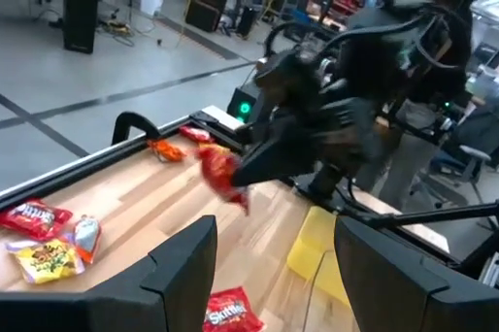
How far off are the gripper fingertips from the red candy packet at (x=36, y=219)?
Answer:
roughly 42.7 cm
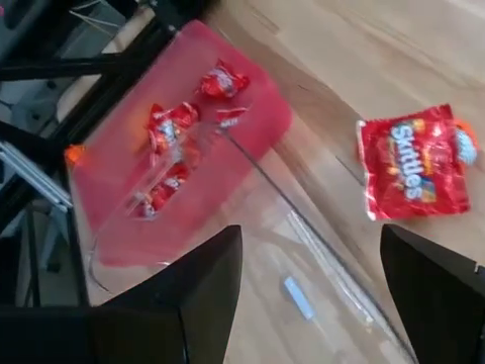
How far off are the gripper fingertips from the red foil packet at (x=223, y=82)?
Answer:
roughly 33.6 cm
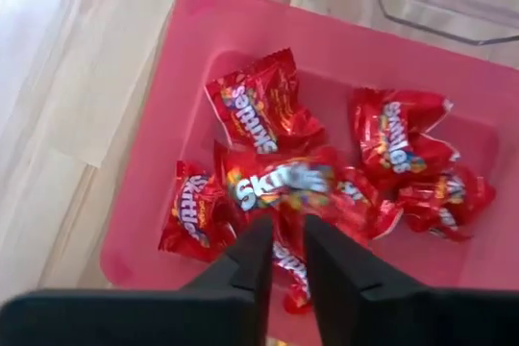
How far off are the gripper fingertips from the top red packet at (x=270, y=125)?
Answer:
roughly 12.2 cm
